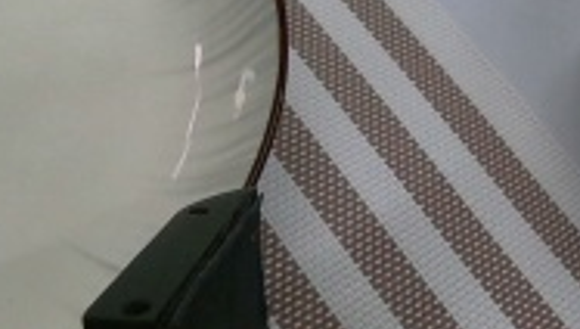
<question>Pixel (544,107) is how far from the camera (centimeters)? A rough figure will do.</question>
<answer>19 centimeters, roughly.</answer>
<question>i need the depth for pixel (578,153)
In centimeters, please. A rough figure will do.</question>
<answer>Roughly 18 centimeters from the viewpoint.</answer>
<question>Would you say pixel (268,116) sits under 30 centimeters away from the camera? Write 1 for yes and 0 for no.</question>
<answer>1</answer>
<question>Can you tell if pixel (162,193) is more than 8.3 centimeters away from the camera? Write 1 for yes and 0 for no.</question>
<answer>1</answer>
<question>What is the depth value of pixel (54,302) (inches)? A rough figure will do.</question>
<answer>Approximately 5 inches.</answer>
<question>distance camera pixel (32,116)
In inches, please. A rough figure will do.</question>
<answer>6 inches, roughly.</answer>
